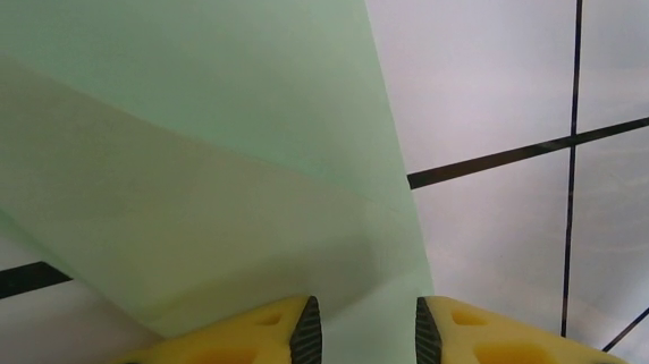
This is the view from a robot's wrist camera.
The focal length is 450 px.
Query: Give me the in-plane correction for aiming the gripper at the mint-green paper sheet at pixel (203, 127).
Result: Left by 2.8 cm, up by 4.2 cm
